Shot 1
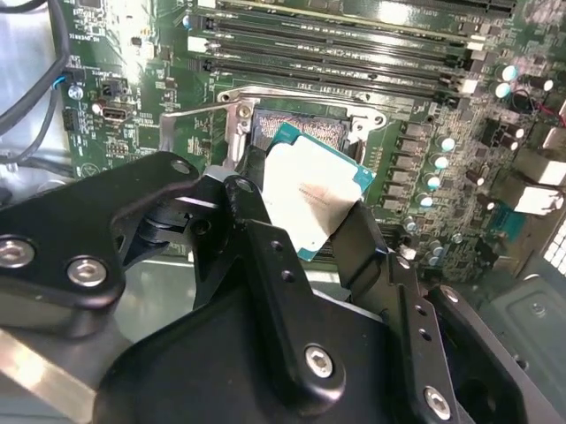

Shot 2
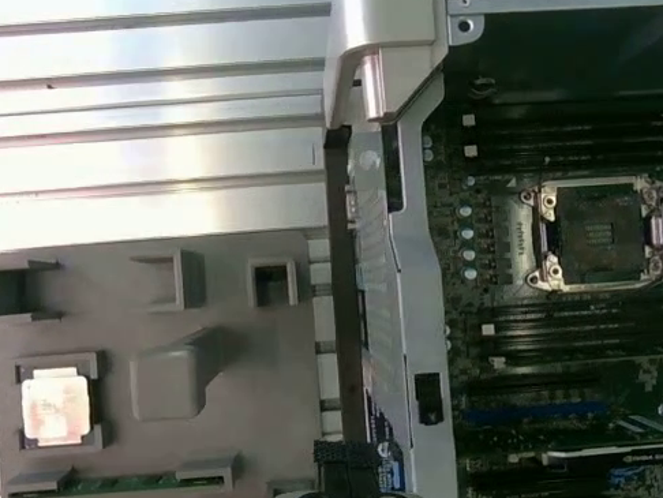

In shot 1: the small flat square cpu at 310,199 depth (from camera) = 147 mm.
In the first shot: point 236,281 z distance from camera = 91 mm.
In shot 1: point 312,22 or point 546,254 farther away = Point 546,254.
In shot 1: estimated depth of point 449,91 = 201 mm.
